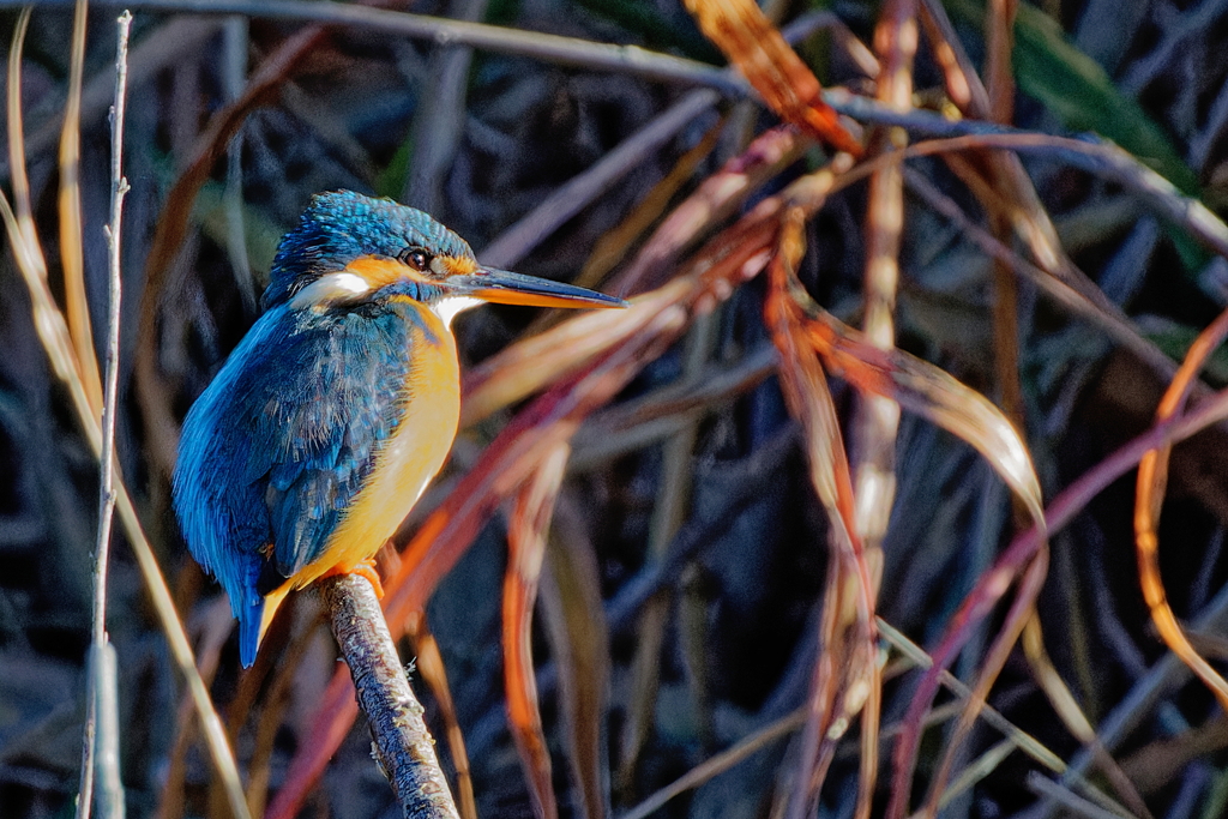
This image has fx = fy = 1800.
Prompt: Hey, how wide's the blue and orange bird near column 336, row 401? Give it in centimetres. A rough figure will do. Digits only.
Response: 5

